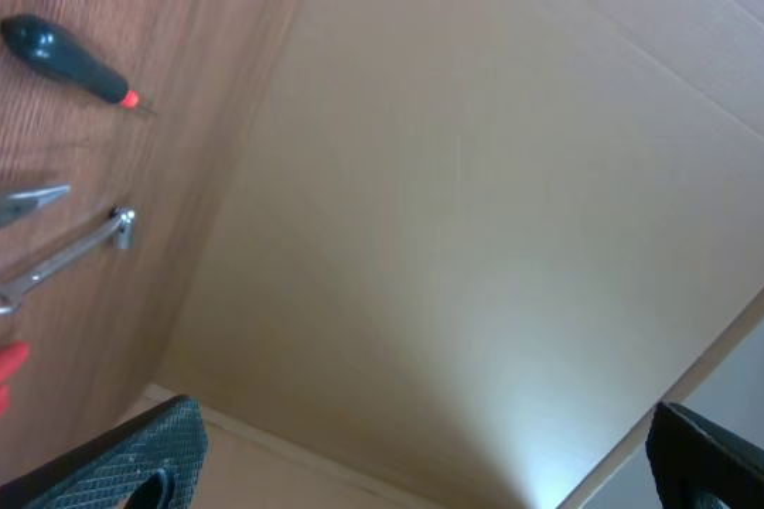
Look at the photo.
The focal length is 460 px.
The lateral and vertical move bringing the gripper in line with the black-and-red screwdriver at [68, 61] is 6 in to the left and 3 in up.
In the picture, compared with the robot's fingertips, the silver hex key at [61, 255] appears higher.
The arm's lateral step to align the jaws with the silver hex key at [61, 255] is 9 in to the left.
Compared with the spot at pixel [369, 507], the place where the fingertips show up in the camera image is higher.
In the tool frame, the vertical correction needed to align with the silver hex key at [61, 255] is 2 in down.
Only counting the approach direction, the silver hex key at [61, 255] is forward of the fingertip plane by 8 in.
